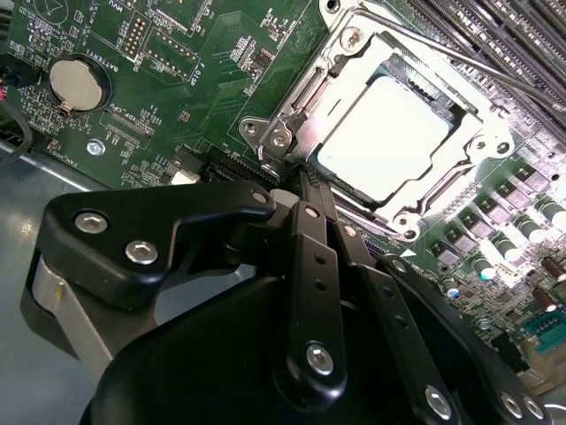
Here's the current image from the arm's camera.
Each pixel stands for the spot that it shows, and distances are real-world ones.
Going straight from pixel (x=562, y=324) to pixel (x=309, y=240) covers 18.7 centimeters.
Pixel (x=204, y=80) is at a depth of 14.1 centimeters.
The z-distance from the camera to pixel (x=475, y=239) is 17.5 centimeters.
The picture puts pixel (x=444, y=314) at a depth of 10.3 centimeters.
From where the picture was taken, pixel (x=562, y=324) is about 19.6 centimeters away.
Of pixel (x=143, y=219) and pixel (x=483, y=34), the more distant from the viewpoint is pixel (x=483, y=34).
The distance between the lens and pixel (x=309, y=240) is 10.1 centimeters.
